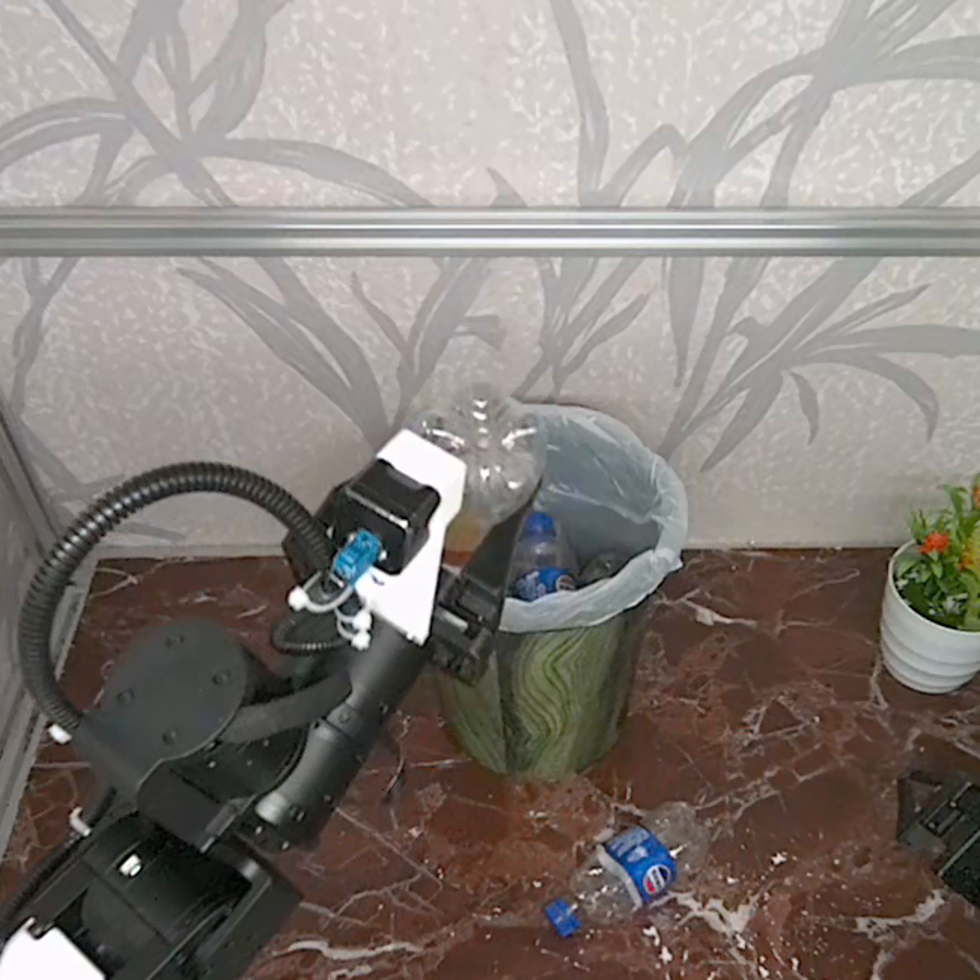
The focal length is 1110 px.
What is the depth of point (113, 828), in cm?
46.9
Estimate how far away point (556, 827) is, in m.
1.014
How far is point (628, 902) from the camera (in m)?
0.958
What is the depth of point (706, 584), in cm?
120.8
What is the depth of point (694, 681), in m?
1.127
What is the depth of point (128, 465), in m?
1.186
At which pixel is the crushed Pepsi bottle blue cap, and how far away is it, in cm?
(637, 866), 94.1 cm
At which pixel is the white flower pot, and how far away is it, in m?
(929, 654), 1.053 m
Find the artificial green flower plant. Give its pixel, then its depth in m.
(964, 560), 1.009 m
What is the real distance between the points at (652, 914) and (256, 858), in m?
0.563
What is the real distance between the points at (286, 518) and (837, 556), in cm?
94.5
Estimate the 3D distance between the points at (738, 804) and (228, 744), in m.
0.706
